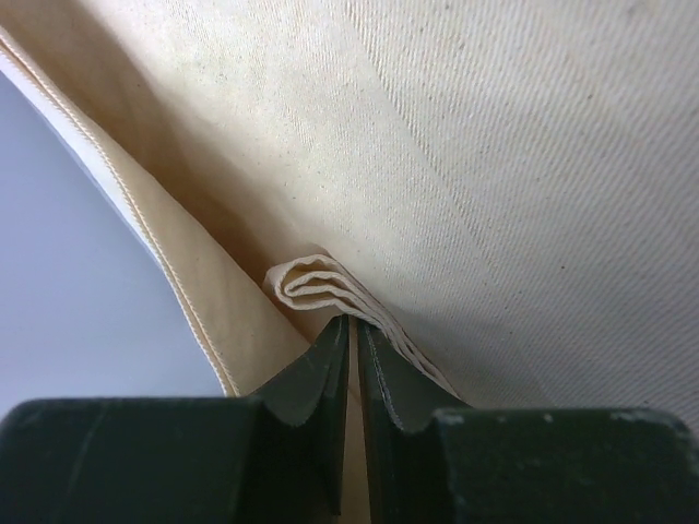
- Give me the depth of the point at (216, 123). Give it in millimeters. No need to be exact.
- 120 millimetres
- Estimate how far the point at (497, 75) lies from the point at (190, 162) in the physical scene. Give it in millimeters. No need to be exact.
- 106 millimetres
- Say the depth of the point at (289, 320). Give it in millimeters. No need to be exact.
- 143 millimetres
- Would the point at (497, 75) be more than 40 millimetres from the camera in this shot? Reply YES or NO.
- YES
- Range to the point at (288, 18) (millimeters)? No need to be exact.
- 84 millimetres
